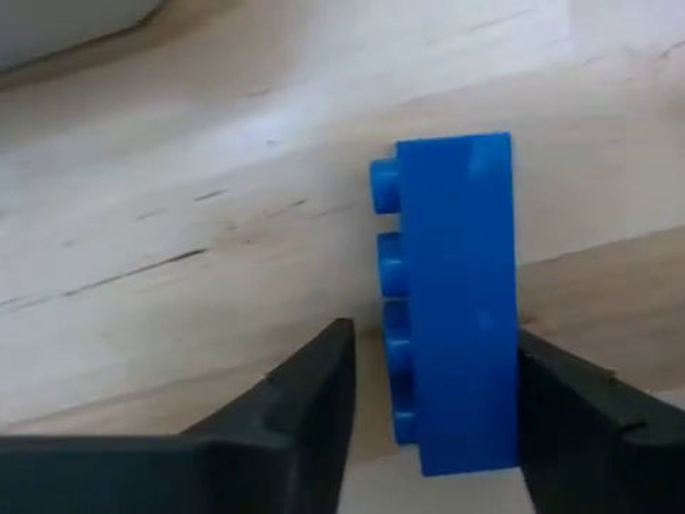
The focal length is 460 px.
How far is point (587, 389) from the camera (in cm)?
7.0
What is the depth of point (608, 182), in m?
0.11
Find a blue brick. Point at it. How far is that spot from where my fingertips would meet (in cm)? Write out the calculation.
Where the fingertips would meet: pixel (427, 339), depth ≈ 10.9 cm
Blue brick: pixel (454, 299), depth ≈ 8.5 cm
Ahead = object depth − fingertip depth = 8.5 − 10.9 = -2.4 cm
Right of the fingertips ≈ 0.3 cm
Down from the fingertips ≈ -1.1 cm
Straight-line distance = √(ahead² + right² + down²) = √((-2.4)² + 0.3² + (-1.1)²) = 2.7 cm
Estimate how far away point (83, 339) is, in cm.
11.6
